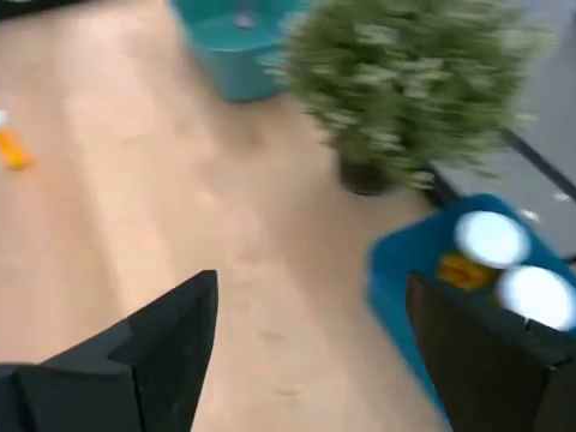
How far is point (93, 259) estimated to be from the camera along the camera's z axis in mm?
341

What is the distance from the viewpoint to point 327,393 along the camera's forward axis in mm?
290

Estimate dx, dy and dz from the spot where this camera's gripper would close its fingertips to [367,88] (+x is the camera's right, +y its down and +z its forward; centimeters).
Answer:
(4.1, -9.6, 12.6)

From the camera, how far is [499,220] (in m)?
0.295

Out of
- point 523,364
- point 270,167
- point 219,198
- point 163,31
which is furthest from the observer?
point 163,31

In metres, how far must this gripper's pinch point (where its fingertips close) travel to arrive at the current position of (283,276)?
0.234

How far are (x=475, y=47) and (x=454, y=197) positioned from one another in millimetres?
177

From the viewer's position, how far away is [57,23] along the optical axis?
0.541 m

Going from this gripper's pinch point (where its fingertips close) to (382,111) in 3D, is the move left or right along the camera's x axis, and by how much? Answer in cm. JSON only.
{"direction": "right", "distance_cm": 5.0}

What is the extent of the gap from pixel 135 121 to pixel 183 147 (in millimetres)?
72

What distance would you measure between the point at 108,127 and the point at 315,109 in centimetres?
28.2

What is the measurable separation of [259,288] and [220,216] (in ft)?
0.274

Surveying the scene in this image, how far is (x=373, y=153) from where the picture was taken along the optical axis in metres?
0.261

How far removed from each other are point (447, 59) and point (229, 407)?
0.272 m

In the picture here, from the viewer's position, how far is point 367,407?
286 mm

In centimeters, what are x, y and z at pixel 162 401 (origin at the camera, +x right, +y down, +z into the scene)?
(-2.2, 3.3, 6.7)

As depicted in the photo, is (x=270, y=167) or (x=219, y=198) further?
(x=270, y=167)

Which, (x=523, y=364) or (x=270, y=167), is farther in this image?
(x=270, y=167)

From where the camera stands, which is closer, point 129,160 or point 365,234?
point 365,234

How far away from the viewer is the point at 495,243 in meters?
0.285

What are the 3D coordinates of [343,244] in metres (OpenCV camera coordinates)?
(0.051, 0.026, 0.361)

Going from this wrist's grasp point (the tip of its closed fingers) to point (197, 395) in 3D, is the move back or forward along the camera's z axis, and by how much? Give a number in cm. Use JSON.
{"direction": "back", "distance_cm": 2.3}

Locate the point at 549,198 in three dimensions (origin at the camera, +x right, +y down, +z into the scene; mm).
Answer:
(959, -64, 1456)

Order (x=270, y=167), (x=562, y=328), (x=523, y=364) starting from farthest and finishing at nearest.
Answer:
(x=270, y=167) → (x=562, y=328) → (x=523, y=364)

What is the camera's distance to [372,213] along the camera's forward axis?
38.2 cm

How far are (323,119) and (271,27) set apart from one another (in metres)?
0.343

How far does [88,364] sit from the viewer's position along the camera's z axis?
0.056m
